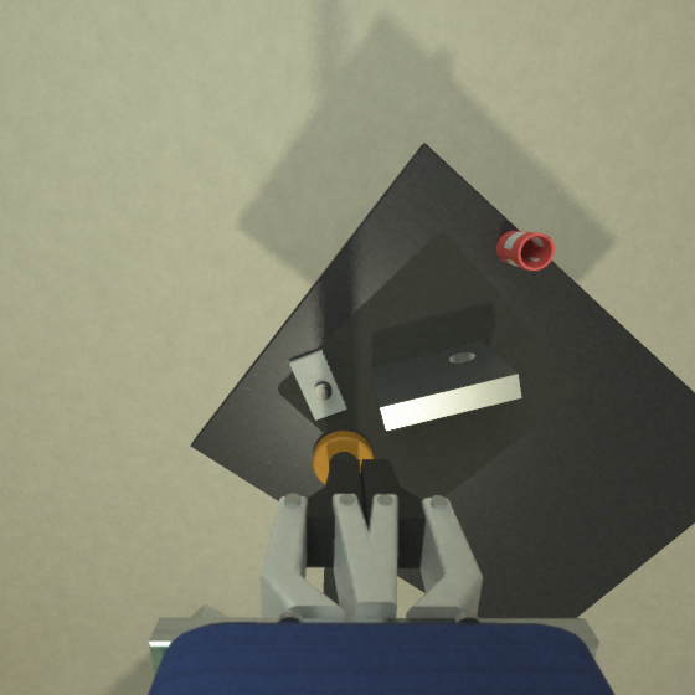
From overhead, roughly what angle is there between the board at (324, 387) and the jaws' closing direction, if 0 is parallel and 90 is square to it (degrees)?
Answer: 67
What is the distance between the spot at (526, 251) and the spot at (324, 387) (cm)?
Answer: 31.9
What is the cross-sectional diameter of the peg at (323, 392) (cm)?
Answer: 2.4
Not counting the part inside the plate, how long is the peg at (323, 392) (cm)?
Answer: 1.0
